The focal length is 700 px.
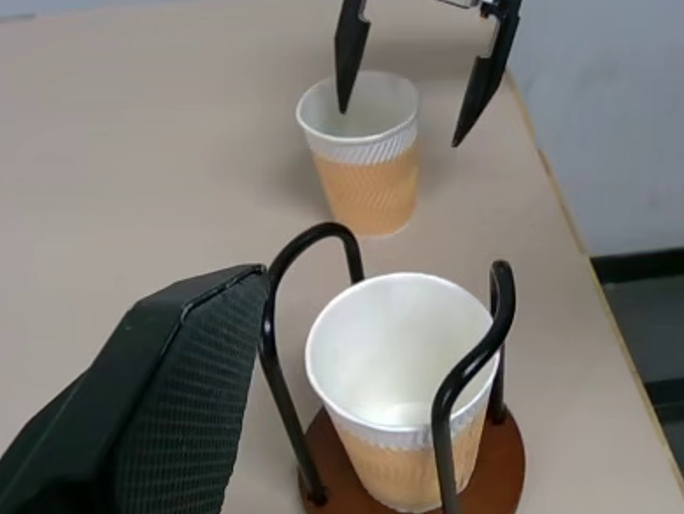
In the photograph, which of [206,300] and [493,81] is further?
[493,81]

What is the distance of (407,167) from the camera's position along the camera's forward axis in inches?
16.27

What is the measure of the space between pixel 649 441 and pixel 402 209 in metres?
0.201

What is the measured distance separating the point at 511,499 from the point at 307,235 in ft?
0.491

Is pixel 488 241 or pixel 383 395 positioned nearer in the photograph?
pixel 383 395

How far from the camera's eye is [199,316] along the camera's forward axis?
81mm

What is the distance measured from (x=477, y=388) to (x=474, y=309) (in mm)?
34

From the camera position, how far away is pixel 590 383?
0.346 metres

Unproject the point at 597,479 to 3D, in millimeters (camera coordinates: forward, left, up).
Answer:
(311, -118, -104)

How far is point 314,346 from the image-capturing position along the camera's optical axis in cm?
27.0

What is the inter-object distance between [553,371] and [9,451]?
32.4 cm

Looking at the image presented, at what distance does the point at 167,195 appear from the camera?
0.501 m

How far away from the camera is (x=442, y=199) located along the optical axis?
460 millimetres

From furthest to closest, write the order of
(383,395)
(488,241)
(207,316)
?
1. (488,241)
2. (383,395)
3. (207,316)

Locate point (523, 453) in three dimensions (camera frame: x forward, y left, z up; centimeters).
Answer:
(31.8, -8.5, -9.2)

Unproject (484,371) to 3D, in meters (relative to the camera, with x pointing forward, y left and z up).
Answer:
(0.259, -0.054, -0.043)

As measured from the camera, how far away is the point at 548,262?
408 mm

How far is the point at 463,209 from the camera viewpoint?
1.478 feet

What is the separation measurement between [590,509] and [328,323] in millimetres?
147

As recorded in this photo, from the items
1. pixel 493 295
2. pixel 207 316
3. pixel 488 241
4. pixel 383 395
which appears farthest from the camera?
pixel 488 241

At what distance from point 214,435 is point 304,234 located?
0.619ft

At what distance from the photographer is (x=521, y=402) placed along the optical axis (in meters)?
0.345

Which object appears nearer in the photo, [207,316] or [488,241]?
[207,316]
